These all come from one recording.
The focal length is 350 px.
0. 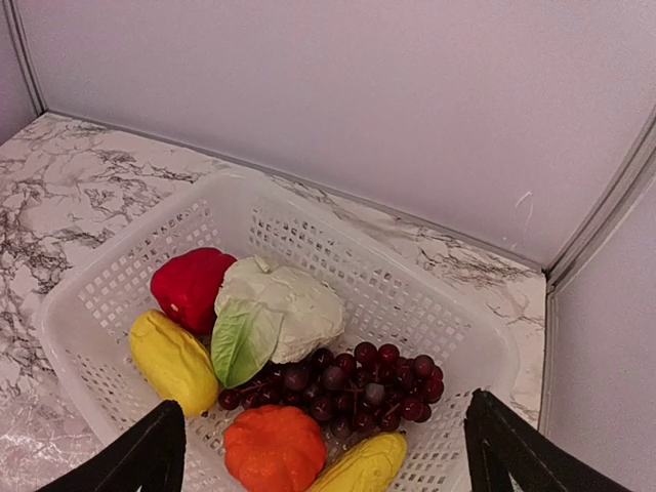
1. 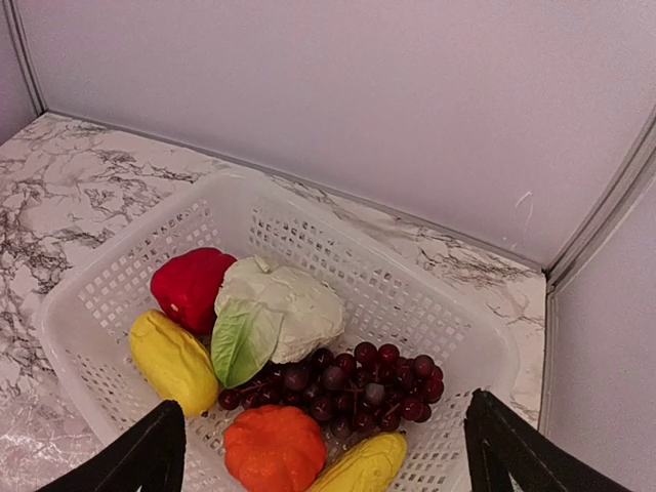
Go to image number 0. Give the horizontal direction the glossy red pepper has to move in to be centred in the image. right
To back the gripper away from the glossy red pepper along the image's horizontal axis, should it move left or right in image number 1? right
